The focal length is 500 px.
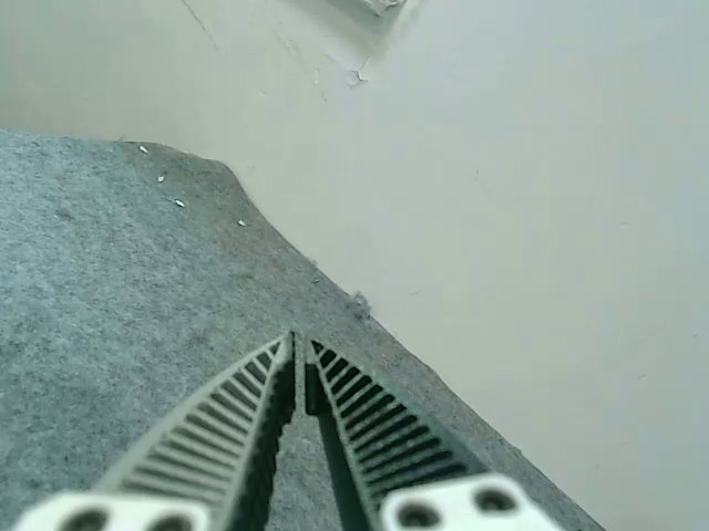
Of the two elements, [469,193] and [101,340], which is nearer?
[101,340]

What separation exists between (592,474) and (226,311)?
0.39m

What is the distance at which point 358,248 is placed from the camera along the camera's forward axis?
0.52 meters

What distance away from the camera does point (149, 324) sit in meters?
0.30

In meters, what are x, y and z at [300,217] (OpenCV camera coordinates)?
(-0.055, -0.058, 0.545)

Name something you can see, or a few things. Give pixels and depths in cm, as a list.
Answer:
- wall (500, 167): 46.1 cm

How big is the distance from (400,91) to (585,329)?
279 millimetres

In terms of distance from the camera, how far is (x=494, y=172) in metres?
0.46

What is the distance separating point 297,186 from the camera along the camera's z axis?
21.20 inches

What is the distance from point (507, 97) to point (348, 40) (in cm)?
16.0

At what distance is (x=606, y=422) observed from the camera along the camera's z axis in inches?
18.51

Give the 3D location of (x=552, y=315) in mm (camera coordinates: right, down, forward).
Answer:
(189, 43, 473)

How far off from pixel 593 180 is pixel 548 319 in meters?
0.13

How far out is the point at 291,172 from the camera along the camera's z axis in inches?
21.19

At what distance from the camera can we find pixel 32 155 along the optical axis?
35.7cm

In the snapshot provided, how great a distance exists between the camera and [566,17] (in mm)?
404

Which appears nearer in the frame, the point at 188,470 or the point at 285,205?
the point at 188,470

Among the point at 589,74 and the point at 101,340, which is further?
the point at 589,74
